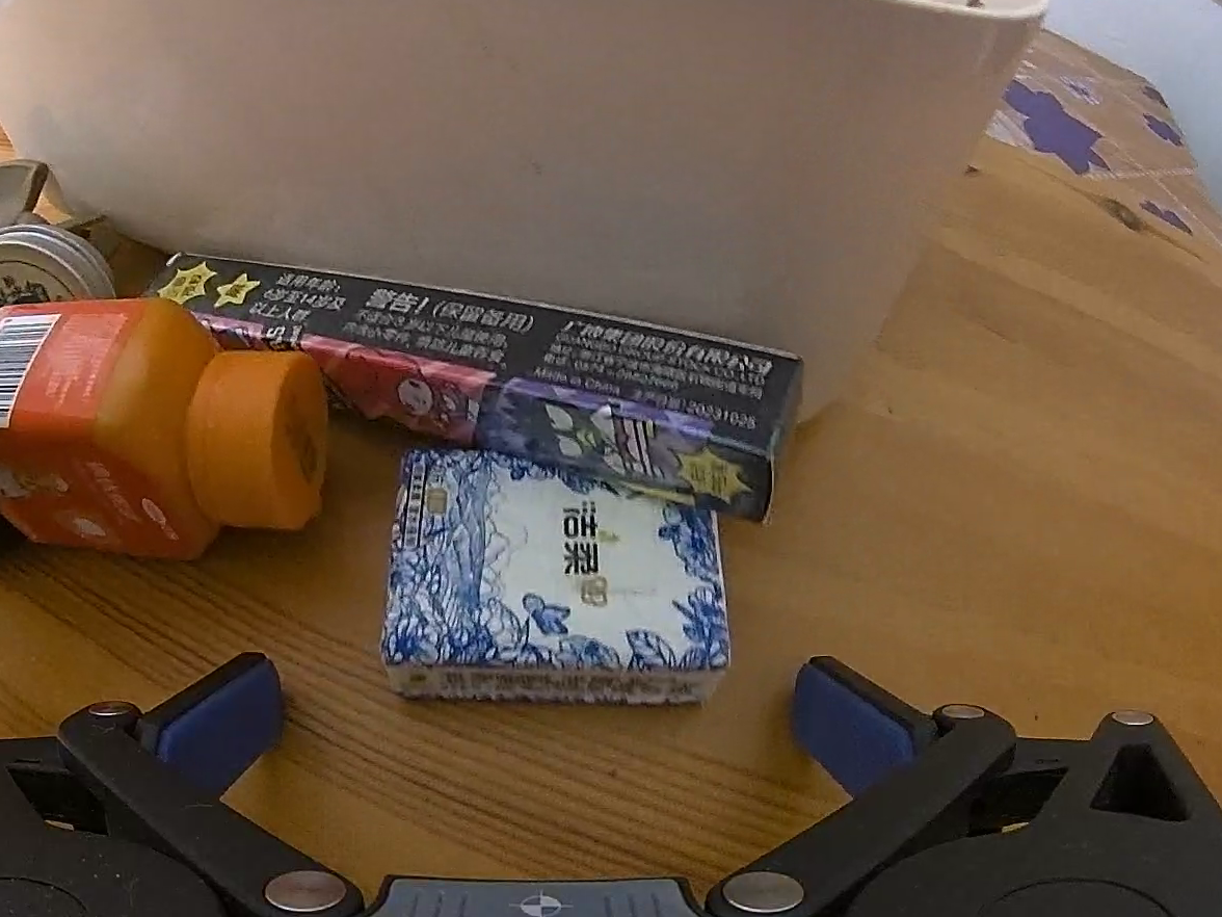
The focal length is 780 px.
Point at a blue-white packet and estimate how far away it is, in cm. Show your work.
Location: (561, 578)
Opposite edges: (387, 572), (724, 582)
Span in pixels = √((724 - 387)² + (582 - 572)²) = 337 px
Physical span ≈ 5.9 cm
Depth = focal length × physical span / span in pixels = 780 × 5.9 / 337 = 13.7 cm
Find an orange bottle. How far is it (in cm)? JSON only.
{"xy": [130, 433], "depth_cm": 12.6}
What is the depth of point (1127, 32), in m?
0.304
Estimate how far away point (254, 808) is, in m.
0.130
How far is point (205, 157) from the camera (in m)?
0.150
